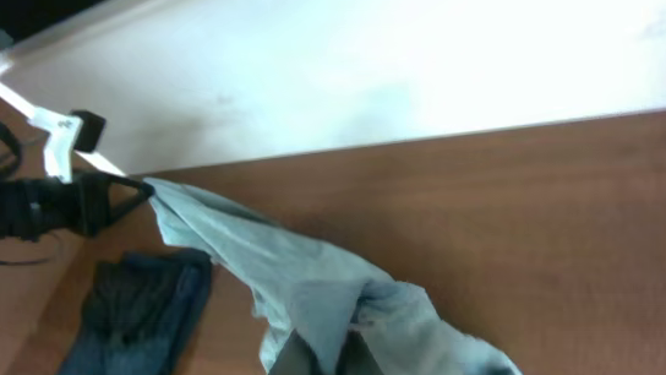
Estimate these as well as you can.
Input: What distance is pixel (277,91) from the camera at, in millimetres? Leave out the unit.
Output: 700
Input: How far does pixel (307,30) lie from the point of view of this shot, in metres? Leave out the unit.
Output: 0.582
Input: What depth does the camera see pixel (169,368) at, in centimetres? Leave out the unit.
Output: 63.8
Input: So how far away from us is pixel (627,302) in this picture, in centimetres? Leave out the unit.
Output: 44.9
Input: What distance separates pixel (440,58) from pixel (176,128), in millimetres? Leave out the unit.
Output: 574
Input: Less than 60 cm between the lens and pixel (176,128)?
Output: no
